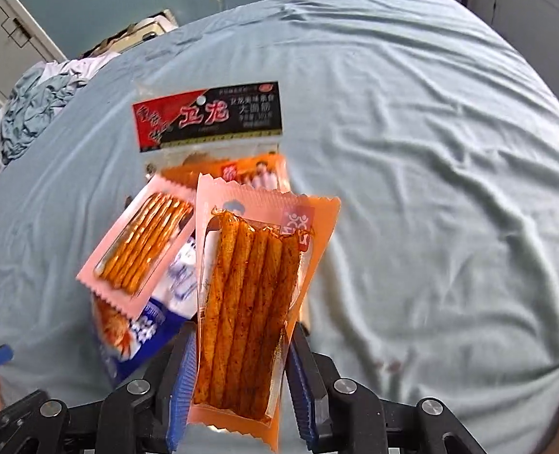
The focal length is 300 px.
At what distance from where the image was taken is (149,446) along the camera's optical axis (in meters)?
0.056

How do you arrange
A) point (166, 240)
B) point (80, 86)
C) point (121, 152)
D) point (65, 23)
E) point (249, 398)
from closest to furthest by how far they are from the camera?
point (249, 398) < point (166, 240) < point (121, 152) < point (80, 86) < point (65, 23)

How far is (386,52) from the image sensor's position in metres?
0.433

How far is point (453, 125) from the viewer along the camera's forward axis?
0.323 m

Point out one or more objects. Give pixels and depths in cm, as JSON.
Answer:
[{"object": "pink packet", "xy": [137, 245], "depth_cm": 22.1}, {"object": "red-black packet", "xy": [208, 116], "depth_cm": 25.6}, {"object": "blue bag", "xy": [137, 333], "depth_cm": 21.7}]

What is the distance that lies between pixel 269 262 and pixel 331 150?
0.276 m

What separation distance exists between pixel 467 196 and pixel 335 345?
0.664 feet

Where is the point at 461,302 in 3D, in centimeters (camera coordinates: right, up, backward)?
(16.5, -6.4, -23.4)

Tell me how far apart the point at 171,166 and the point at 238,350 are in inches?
8.35

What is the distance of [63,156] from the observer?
1.842 ft

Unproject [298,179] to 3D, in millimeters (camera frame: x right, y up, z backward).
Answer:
(23, 55, -347)

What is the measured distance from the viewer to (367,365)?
0.234 m

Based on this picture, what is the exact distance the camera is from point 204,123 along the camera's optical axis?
25.8 cm

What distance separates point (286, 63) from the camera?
1.589 ft

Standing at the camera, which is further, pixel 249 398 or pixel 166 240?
pixel 166 240

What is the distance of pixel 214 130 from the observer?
260 mm

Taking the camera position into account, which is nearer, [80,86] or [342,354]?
[342,354]

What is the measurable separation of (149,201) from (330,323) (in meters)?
0.188
